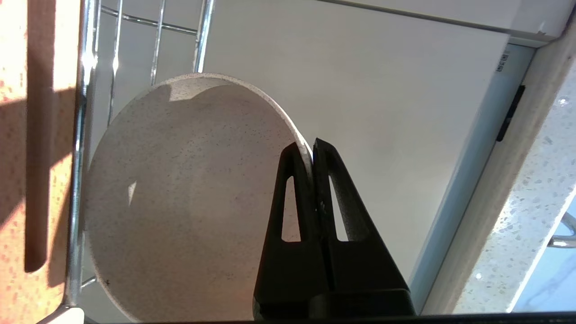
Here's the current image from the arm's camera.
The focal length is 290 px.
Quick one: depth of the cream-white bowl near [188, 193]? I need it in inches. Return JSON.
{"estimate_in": 6.9}
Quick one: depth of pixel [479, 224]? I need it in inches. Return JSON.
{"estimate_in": 10.2}
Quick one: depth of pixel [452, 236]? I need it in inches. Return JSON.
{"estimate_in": 12.0}
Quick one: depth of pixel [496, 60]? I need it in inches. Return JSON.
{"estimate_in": 9.1}
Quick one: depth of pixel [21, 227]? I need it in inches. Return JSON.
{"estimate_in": 4.4}
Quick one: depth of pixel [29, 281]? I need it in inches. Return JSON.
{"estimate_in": 4.7}
